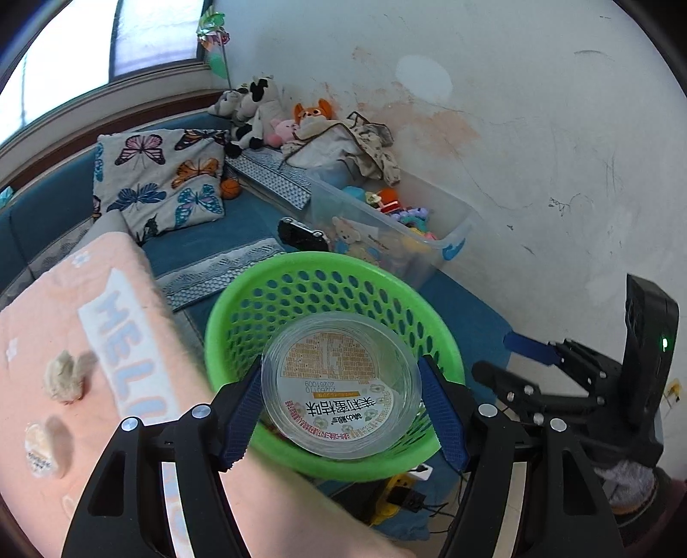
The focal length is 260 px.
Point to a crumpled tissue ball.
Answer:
(65, 380)

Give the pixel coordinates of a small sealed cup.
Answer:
[41,447]

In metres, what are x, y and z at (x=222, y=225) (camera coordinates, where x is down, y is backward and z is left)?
(-0.241, -0.871, 0.437)

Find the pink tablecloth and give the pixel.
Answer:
(39, 326)

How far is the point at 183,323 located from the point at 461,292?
2.738 ft

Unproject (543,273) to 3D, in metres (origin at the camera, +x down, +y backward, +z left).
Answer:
(-0.057, -0.622, -0.603)

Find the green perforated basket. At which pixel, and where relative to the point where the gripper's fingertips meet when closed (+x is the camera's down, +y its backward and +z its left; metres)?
(241, 309), offset (-0.016, -0.140, 0.109)

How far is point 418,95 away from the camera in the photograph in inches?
24.15

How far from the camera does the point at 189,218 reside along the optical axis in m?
0.817

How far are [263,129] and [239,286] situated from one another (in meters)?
0.946

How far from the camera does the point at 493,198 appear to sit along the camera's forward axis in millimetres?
640

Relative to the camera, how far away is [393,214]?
2.561 ft

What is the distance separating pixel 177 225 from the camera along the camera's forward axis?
80.1 cm

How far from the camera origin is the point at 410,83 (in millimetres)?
602

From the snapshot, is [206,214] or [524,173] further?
[206,214]

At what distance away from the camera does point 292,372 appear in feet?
0.365

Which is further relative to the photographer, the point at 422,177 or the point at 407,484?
the point at 422,177

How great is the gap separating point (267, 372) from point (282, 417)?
0.021 meters

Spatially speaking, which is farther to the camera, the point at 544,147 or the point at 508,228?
the point at 508,228

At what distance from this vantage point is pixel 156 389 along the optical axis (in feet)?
0.658

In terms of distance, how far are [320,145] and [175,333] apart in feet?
2.592
